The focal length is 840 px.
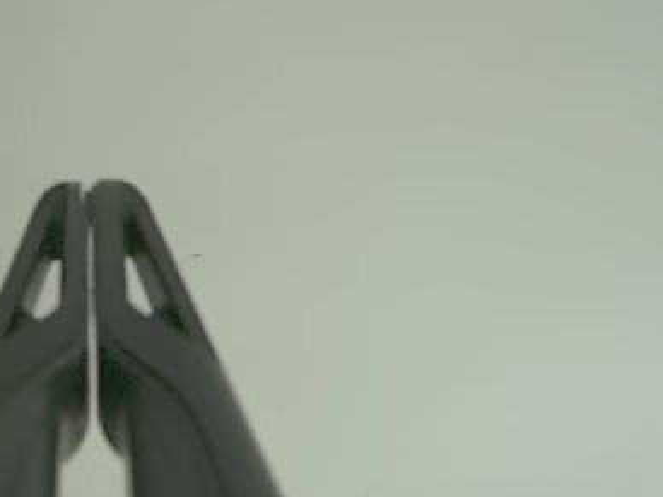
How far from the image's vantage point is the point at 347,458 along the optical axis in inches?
41.69

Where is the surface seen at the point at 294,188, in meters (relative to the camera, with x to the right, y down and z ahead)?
(-0.033, -0.054, 0.783)

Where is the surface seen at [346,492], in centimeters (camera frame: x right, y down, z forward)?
(1.1, 29.5, 110.5)

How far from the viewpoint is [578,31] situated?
0.731 m

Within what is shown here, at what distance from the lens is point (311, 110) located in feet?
2.398

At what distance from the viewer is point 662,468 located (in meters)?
1.161

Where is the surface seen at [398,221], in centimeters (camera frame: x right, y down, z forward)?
(5.9, -2.7, 83.0)

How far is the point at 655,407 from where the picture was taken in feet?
3.531

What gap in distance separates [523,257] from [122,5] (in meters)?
0.463

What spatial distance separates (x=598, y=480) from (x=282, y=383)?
1.409 feet

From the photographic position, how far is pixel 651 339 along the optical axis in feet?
3.264

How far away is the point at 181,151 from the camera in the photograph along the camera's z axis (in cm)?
73.0

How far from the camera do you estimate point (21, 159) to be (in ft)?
2.296

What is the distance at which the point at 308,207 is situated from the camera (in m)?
0.800
